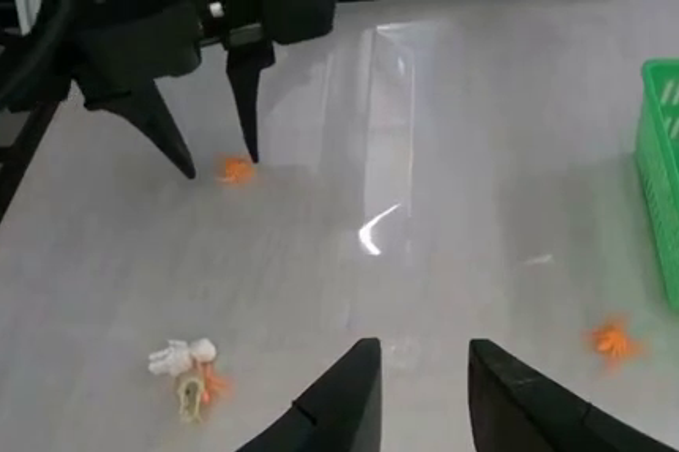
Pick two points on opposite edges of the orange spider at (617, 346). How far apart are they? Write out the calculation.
Physical size ≈ 2.1 cm
Edges: (602, 325), (626, 358)
Size in pixels = √((626 - 602)² + (358 - 325)²) = 41 px
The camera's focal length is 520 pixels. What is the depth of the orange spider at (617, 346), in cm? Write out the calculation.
Depth = focal length · physical size / size in pixels = 520 · 2.1 / 41 = 26.6 cm
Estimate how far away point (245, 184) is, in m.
0.36
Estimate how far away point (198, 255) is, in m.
0.33
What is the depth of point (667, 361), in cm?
26.8
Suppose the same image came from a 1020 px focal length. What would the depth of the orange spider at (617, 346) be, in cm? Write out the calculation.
Depth = focal length · physical size / size in pixels = 1020 · 2.1 / 41 = 52.2 cm
